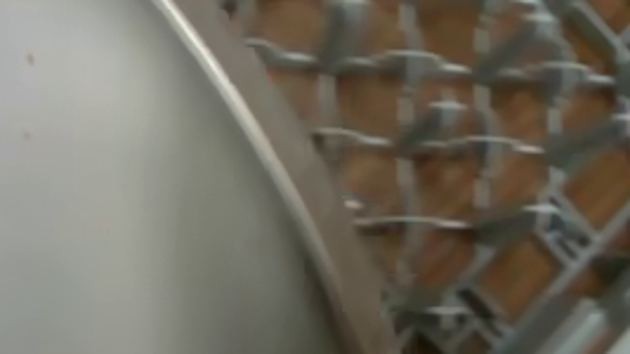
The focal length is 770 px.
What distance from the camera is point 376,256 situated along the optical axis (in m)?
0.35

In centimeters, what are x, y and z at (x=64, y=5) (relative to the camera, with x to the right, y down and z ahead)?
(-2.8, -2.0, 9.3)

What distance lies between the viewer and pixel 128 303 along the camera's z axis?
102 millimetres

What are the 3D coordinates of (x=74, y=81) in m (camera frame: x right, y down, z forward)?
(-0.028, -0.011, 0.096)

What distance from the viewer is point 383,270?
35.0 cm

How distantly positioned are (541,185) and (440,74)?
0.07 m

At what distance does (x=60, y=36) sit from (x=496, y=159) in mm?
293

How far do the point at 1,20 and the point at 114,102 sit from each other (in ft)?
0.05

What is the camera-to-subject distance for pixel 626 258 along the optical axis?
0.34m

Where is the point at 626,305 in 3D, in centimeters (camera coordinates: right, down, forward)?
(12.3, 5.1, 28.8)

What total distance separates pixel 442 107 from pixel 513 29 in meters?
0.06

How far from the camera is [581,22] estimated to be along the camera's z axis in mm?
372

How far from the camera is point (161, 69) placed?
92mm

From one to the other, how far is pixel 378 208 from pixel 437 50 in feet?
0.27

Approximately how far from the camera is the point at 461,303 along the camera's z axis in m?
0.35

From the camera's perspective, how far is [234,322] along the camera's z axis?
9.9 cm

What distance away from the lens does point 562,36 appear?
1.221ft

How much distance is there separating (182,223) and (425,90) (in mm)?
280
